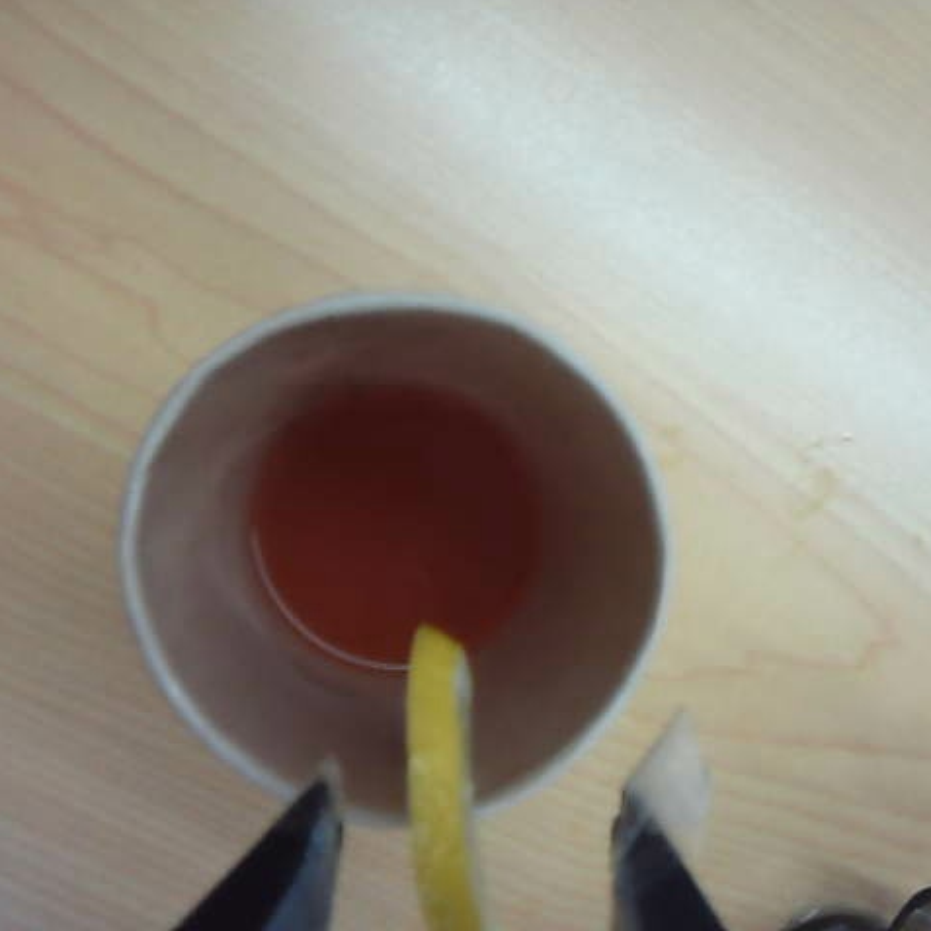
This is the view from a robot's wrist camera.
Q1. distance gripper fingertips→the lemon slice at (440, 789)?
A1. The distance from the fingertips to the lemon slice at (440, 789) is 10 mm.

